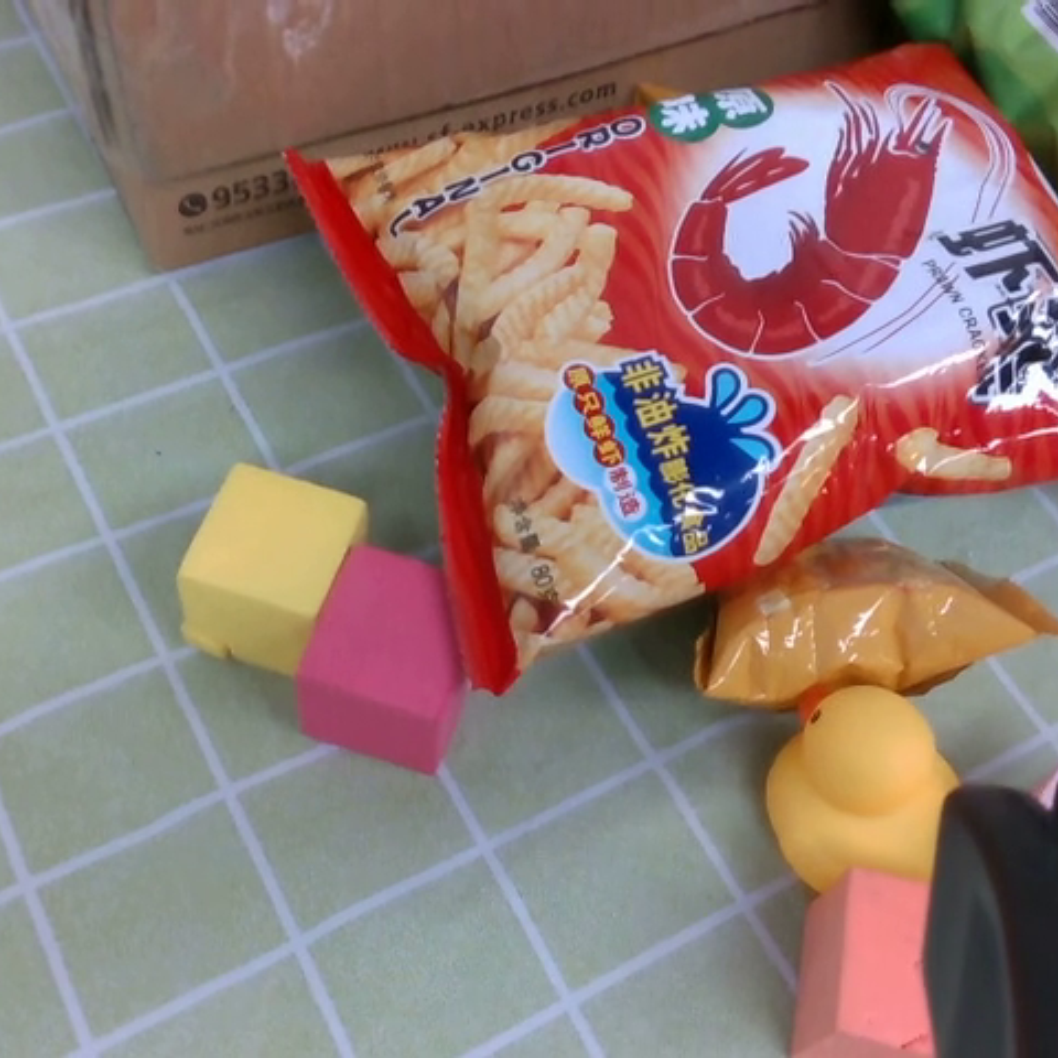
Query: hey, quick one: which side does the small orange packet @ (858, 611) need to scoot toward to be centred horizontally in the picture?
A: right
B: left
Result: B: left
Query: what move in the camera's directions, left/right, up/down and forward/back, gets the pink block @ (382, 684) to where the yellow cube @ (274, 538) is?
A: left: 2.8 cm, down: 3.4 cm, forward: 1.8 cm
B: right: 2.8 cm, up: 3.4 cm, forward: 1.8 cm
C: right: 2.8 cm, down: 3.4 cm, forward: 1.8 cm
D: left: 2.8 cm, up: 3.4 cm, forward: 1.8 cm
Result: D: left: 2.8 cm, up: 3.4 cm, forward: 1.8 cm
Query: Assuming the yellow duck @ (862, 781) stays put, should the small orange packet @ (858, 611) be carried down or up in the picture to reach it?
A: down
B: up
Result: A: down
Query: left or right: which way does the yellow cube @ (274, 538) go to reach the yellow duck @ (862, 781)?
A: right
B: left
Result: A: right
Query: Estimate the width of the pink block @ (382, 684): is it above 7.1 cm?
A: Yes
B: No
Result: B: No
